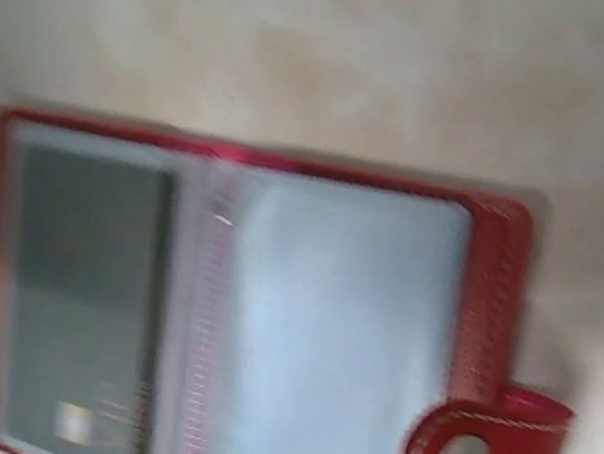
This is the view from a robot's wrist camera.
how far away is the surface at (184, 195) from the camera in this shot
197 mm.

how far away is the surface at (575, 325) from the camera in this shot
147 mm.

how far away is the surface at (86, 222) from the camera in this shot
211 mm.

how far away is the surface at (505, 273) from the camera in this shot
152 mm.

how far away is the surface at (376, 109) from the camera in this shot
168 mm.

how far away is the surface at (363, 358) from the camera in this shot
172 mm.

